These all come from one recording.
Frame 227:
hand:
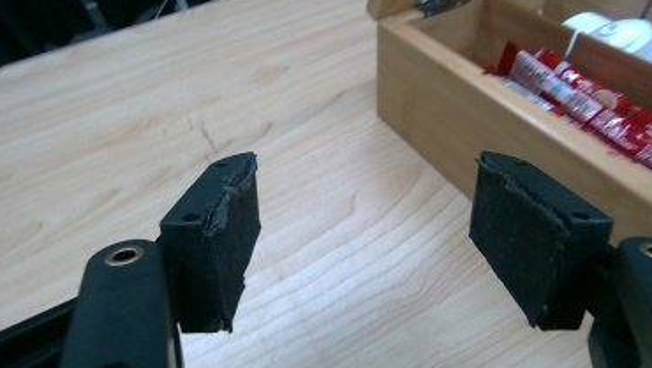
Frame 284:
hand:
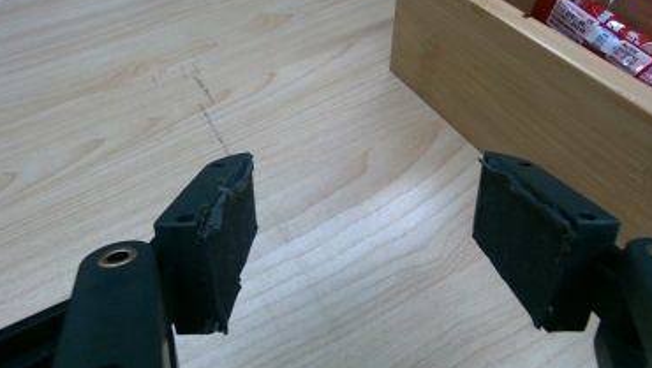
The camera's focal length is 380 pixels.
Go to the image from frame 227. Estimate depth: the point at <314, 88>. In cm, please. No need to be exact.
32cm.

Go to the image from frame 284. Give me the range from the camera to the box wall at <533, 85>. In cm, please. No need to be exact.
17cm.

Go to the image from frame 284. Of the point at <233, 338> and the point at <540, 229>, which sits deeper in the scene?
The point at <233, 338>.

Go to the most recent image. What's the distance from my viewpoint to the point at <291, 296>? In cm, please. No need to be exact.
17cm.

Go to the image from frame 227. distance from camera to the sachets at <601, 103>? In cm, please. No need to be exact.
19cm.

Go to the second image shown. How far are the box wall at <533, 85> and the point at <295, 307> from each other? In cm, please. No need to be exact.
14cm.

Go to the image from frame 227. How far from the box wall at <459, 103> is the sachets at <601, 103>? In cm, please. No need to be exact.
7cm.

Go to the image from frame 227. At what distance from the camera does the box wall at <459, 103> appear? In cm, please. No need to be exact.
20cm.

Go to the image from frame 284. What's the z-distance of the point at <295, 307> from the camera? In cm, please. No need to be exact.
17cm.

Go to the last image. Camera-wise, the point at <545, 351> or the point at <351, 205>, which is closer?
The point at <545, 351>.

